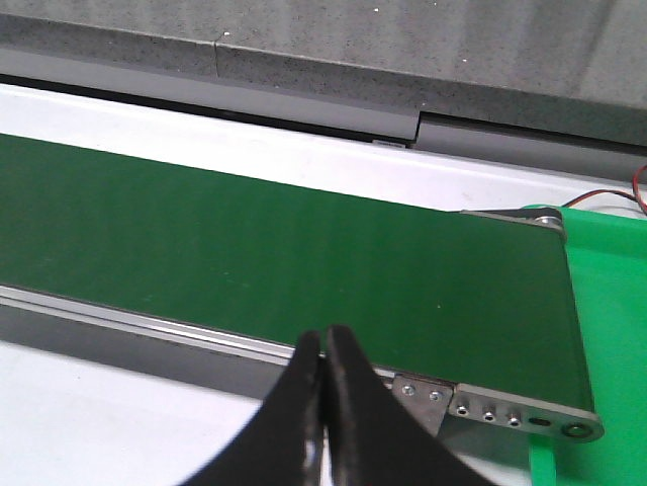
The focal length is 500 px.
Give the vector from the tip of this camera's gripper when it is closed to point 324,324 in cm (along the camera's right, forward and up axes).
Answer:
(-0.1, 19.2, -2.6)

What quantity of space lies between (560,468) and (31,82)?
0.681 meters

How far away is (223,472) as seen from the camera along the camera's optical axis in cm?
6.3

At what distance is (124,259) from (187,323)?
0.071 meters

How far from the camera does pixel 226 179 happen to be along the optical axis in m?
0.406

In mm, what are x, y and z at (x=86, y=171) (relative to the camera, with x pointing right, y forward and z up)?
(-188, 404, 48)

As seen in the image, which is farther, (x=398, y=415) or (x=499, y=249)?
(x=499, y=249)

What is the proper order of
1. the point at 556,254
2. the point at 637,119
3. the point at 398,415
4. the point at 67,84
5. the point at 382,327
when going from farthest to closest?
the point at 67,84 → the point at 637,119 → the point at 556,254 → the point at 382,327 → the point at 398,415

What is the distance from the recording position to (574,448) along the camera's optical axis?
32.6cm

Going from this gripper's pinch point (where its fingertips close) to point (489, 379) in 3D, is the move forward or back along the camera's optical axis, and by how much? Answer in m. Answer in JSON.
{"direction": "forward", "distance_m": 0.168}

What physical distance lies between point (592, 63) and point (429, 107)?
0.188m

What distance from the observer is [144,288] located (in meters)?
0.322

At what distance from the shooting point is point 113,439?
1.044 feet

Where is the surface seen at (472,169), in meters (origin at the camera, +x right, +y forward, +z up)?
(0.167, 0.548, 0.068)

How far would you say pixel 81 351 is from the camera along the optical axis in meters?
0.354

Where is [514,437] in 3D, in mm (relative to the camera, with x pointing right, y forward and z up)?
(127, 329, -135)

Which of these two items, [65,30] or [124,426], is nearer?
[124,426]

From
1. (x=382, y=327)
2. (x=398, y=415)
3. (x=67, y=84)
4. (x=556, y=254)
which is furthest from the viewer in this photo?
(x=67, y=84)

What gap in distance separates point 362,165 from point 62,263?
31.7cm

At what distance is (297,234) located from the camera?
14.37 inches

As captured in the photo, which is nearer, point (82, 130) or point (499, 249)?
point (499, 249)

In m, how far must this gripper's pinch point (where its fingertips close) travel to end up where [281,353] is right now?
0.189

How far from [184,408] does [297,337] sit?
3.97 inches

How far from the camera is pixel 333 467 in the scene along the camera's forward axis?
87 mm

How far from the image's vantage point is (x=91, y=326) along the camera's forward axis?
32.0 centimetres

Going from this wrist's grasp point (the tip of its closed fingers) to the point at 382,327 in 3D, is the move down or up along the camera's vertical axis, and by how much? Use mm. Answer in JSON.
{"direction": "down", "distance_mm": 28}

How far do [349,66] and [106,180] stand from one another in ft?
0.864
